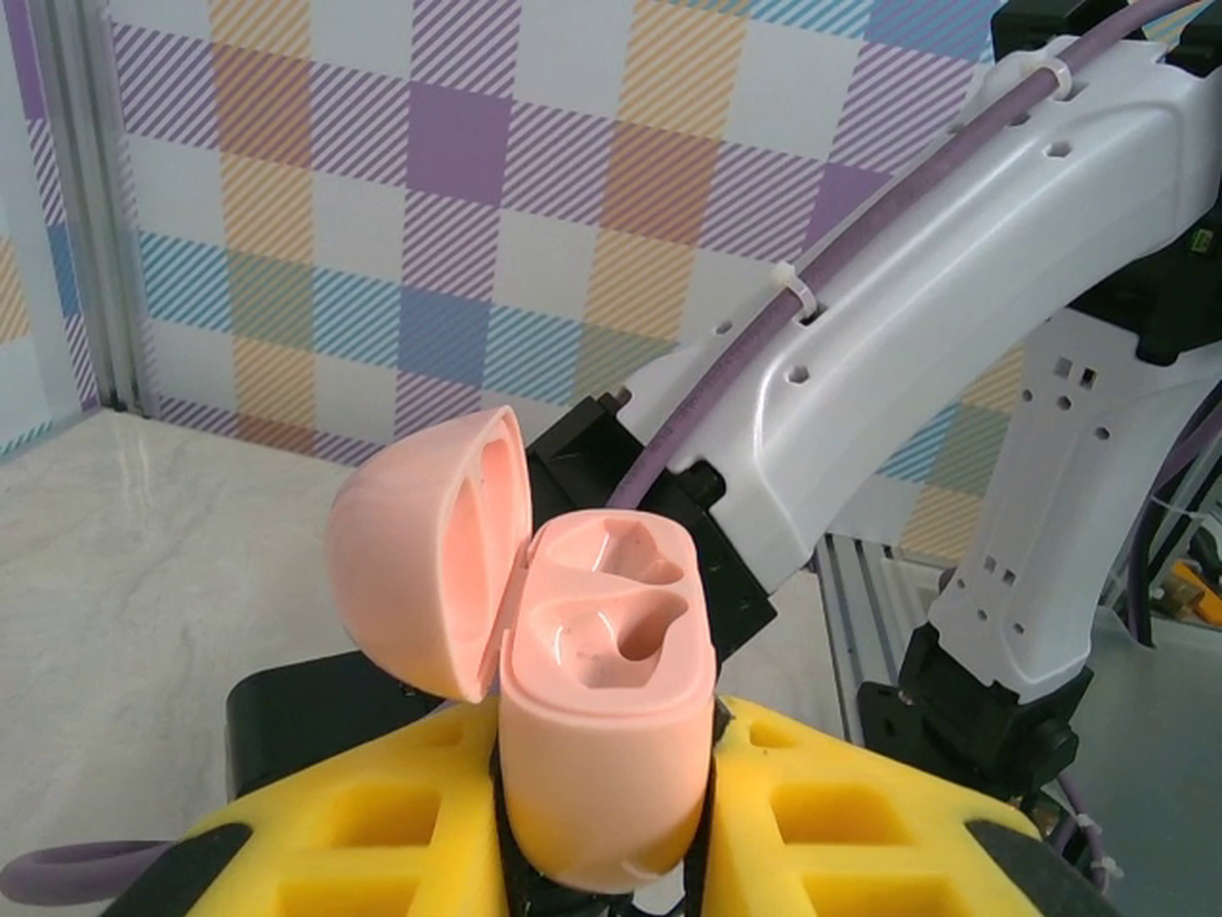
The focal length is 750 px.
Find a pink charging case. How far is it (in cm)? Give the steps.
Pixel: (587, 616)
Edge pixels: (404, 440), (700, 812)
Apparent size = √((700 - 404)² + (812 - 440)²) = 475 px
True size ≈ 4.8 cm
Depth = focal length × true size / apparent size = 750 × 4.8 / 475 = 7.6 cm
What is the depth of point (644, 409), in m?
0.214
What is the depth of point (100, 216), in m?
0.692
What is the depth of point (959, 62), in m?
0.562
